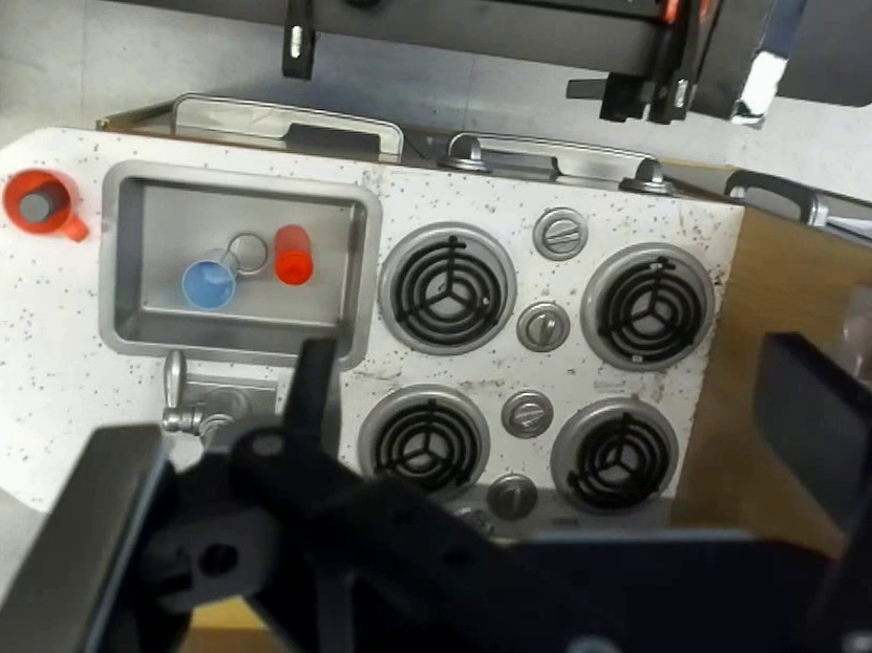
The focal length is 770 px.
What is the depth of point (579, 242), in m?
0.735
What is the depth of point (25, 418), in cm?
73.1
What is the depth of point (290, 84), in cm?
120.8
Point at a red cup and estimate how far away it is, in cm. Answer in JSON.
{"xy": [23, 180], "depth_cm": 63.6}
